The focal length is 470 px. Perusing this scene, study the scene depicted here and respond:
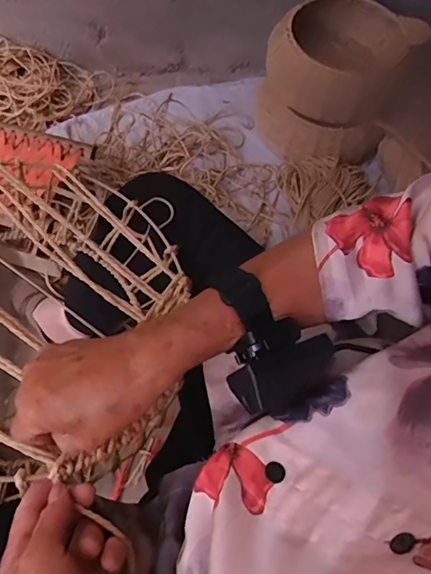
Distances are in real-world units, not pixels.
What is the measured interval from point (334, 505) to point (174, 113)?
3.733 feet

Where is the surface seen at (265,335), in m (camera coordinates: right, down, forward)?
(0.032, 0.030, 0.313)

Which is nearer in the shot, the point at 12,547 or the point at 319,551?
the point at 319,551

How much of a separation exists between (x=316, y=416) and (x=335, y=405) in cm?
1.5

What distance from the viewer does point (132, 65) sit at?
4.199 feet

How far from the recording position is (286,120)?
3.866ft

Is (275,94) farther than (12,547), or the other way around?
(275,94)

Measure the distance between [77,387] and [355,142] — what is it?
3.478 ft

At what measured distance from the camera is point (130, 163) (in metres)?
1.135

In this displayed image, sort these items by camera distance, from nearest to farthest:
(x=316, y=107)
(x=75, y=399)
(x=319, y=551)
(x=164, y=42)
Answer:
(x=319, y=551) → (x=75, y=399) → (x=316, y=107) → (x=164, y=42)

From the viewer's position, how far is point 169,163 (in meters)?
1.127

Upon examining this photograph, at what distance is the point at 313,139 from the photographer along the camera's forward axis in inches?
46.73

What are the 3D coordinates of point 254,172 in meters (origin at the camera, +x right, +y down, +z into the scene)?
(0.098, -0.290, 1.187)

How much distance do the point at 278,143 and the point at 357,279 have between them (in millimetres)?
983

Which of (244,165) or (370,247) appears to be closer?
(370,247)

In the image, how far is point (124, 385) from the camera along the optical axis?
30.0cm

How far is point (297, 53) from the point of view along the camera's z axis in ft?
3.444

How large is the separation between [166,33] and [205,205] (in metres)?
0.915

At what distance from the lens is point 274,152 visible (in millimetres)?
1266

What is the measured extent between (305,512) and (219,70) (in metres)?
1.325

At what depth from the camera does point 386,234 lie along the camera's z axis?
1.059 feet

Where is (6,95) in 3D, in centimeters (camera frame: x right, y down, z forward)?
(-54.1, -49.7, 115.9)

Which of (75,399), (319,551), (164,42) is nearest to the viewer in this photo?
(319,551)
